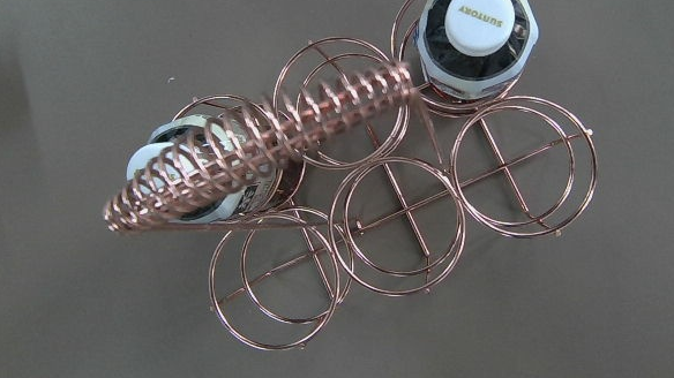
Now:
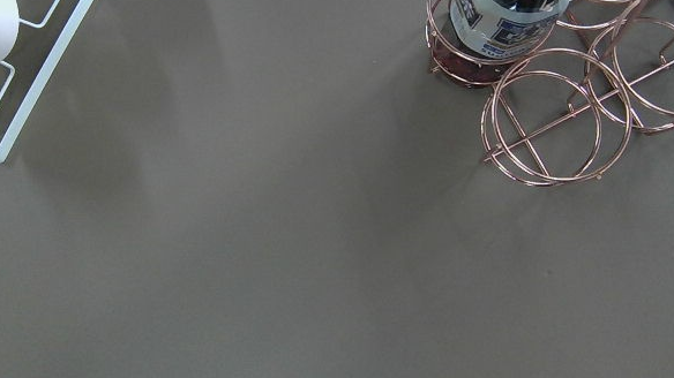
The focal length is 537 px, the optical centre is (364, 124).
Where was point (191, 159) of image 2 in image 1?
[8, 250]
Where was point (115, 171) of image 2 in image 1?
out of view
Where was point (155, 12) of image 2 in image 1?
out of view
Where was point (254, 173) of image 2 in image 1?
[63, 268]
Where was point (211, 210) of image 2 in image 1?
[25, 300]
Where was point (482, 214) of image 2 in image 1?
[269, 324]
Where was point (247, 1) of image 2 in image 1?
[63, 95]
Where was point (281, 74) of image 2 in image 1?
[91, 172]
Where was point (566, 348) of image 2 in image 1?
out of view
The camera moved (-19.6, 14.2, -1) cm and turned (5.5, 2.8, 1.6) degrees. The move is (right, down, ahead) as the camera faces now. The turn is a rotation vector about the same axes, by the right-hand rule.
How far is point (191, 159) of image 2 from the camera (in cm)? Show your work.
Match in image 1: (8, 250)
Lens distortion: small
Corrected for the turn = (8, 250) rotated by (-5.5, -2.8, -1.6) degrees = (-38, 322)
Shift in x = -38 - 191 = -229 px
Pixels from centre = -38 - 364 = -402 px
Depth = (focal length · move right - pixels from centre · move ahead) / shift = (537 · (-19.6) - (-402) · (-1)) / (-229) = (-10525.2 - 402) / (-229) = -10927.2 / (-229) = 47.7 cm
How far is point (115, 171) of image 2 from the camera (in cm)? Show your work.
Match in image 1: out of view, so can't triangulate
Depth ≈ 47.8 cm
